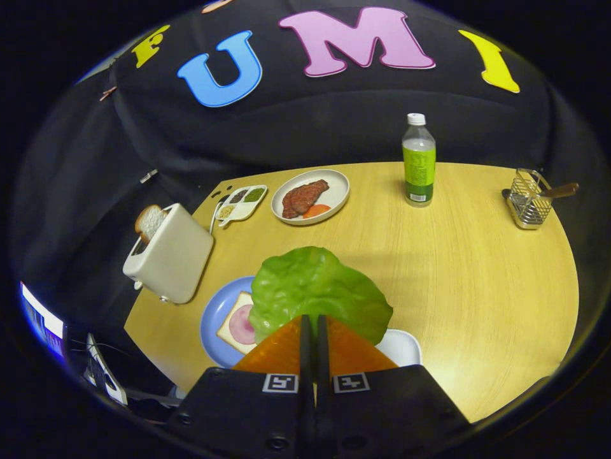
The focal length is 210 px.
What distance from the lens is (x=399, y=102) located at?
425 mm

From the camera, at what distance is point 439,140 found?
473mm

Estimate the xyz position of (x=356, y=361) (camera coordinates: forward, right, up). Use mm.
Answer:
(79, 24, -72)

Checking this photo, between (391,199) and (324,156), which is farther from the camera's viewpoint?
(324,156)

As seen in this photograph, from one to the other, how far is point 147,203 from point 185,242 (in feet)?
2.387

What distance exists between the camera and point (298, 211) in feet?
1.560

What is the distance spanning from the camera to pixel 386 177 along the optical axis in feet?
1.611

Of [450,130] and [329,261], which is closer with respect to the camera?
[329,261]

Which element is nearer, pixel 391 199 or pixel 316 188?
pixel 391 199

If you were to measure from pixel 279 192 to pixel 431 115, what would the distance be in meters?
0.511

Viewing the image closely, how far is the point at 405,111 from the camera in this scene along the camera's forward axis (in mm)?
441

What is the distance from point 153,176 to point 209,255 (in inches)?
31.45

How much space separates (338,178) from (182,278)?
469mm

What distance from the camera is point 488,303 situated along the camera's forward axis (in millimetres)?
198

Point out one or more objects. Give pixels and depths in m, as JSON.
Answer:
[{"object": "small dish", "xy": [241, 204], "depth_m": 0.610}, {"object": "leafy greens", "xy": [317, 293], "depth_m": 0.145}, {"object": "white tray", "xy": [403, 347], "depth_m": 0.206}, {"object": "toaster", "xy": [171, 254], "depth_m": 0.386}, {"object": "toast", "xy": [149, 222], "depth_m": 0.375}, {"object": "blue plate", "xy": [212, 319], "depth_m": 0.331}]

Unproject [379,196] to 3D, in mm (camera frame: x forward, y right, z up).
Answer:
(447, 167, 86)

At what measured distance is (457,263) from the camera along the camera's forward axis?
0.879 feet

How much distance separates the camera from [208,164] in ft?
2.715
